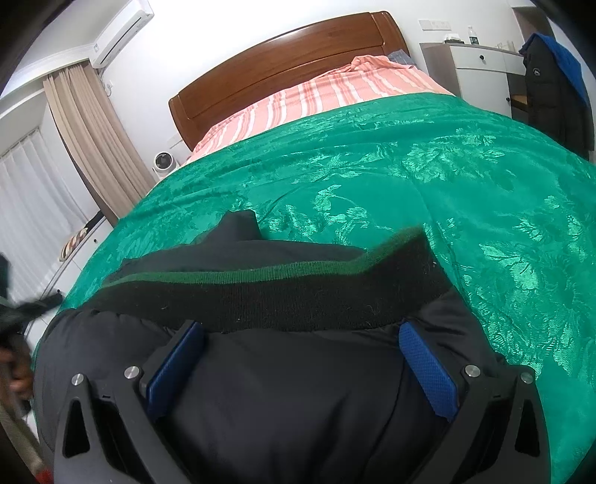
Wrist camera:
### The brown wooden headboard at 282,63 and the surface at 253,321: which is further from the camera?
The brown wooden headboard at 282,63

### The small white fan at 163,164 and the surface at 437,350: which is further from the camera?
The small white fan at 163,164

### The pink striped sheet at 328,93 and the surface at 258,92: which is further from the camera?
The surface at 258,92

### The surface at 340,102 and the surface at 291,77: which is further from the camera?
The surface at 291,77

### The surface at 169,83 and the surface at 276,99: which is further from the camera?
The surface at 169,83

### How far is the small white fan at 163,164 to the brown wooden headboard at 282,63? A rough figure will do.
1349mm

